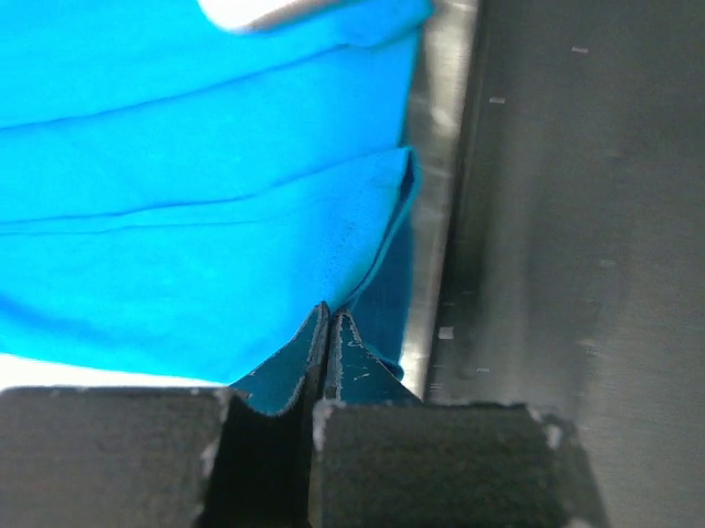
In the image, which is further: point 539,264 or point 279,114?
point 279,114

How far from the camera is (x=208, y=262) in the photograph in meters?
0.236

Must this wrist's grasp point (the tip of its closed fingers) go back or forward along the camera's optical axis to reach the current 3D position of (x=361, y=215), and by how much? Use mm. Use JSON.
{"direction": "forward", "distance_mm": 42}

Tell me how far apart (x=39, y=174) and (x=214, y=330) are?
0.167m

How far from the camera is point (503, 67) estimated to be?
186 mm

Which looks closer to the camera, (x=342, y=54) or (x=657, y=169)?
(x=657, y=169)

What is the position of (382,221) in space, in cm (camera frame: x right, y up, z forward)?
(1.3, 1.9, 18.2)

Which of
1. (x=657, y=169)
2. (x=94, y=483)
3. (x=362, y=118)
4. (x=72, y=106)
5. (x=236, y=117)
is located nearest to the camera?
(x=94, y=483)

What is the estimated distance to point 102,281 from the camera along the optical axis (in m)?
0.263

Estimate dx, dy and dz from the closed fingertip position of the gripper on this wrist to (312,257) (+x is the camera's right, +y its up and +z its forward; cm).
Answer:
(-1.3, 2.2, 6.2)

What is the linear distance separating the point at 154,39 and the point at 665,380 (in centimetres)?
30.6

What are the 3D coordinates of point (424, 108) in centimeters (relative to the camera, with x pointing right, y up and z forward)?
(3.4, 7.3, 19.8)

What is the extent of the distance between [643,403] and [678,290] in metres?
0.046

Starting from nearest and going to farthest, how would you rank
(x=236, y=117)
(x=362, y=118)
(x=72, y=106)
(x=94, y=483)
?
1. (x=94, y=483)
2. (x=362, y=118)
3. (x=236, y=117)
4. (x=72, y=106)

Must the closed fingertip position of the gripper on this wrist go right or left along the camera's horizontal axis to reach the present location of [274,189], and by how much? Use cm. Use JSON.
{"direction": "left", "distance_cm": 3.3}

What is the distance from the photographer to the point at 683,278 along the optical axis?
16.4cm

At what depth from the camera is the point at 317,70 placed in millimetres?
214

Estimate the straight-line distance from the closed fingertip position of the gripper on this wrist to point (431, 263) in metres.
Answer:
0.068

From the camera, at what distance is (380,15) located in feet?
0.653

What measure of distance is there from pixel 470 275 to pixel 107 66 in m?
0.247

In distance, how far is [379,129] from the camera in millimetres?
203

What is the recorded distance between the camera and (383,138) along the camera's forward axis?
0.665ft

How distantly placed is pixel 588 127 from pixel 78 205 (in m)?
0.287

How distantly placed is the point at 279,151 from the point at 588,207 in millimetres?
147

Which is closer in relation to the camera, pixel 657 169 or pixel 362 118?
pixel 657 169

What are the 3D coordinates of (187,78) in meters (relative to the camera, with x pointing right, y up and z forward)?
(-0.091, 0.105, 0.239)

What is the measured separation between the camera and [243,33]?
0.227 metres
